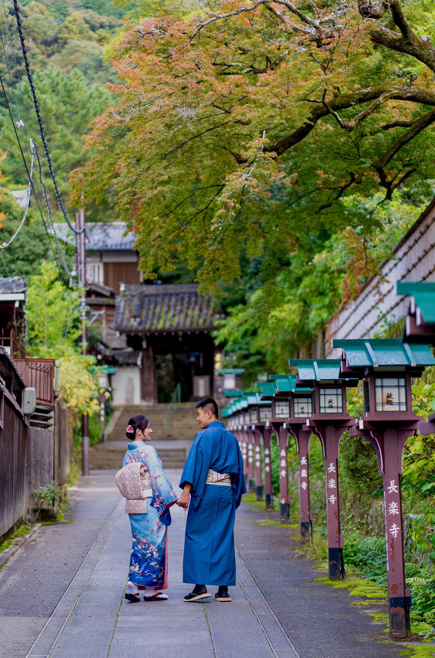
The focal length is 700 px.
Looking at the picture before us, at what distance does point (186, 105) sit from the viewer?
10.8 meters

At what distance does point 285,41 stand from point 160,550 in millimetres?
7538

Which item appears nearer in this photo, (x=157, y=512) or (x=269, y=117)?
(x=157, y=512)

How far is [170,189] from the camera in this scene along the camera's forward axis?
12.7 m

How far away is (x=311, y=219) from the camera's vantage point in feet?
40.9

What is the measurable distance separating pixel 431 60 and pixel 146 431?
668 centimetres

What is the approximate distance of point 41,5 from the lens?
17.6 meters

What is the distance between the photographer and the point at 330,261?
1928 cm

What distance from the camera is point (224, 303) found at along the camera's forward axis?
37406mm

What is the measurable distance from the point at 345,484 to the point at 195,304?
93.3ft

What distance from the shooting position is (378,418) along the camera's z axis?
5672 millimetres

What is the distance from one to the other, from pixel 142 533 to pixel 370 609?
2.24 metres

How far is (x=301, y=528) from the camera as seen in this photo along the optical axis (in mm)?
10008

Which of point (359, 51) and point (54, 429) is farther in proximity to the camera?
point (54, 429)

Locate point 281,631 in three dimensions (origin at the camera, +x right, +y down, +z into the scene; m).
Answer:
(0.51, 2.43, 5.66)

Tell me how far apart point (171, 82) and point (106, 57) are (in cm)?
698

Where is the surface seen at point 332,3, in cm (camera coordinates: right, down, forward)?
(187, -532, 1152)

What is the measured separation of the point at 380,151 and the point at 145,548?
7436 millimetres

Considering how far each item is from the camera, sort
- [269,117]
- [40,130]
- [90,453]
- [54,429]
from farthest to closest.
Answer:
[90,453], [54,429], [40,130], [269,117]

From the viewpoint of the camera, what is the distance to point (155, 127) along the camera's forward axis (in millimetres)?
10797

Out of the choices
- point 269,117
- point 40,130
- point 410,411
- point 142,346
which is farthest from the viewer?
point 142,346

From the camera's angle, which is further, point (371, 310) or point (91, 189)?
point (371, 310)

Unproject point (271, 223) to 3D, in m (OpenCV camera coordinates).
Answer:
(0.97, -1.88, 12.58)
